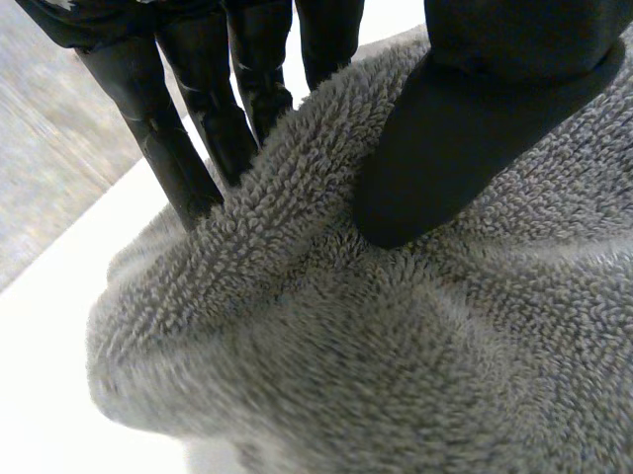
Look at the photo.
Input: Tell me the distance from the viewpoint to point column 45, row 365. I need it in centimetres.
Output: approximately 29.7 cm
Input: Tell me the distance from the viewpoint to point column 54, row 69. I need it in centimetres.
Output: approximately 51.6 cm
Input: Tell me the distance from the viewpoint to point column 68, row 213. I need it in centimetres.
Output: approximately 54.1 cm
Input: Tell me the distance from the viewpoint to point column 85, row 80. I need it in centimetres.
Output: approximately 54.3 cm
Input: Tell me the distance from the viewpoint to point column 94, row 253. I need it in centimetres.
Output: approximately 42.0 cm
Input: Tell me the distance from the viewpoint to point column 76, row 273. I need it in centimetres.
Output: approximately 40.7 cm
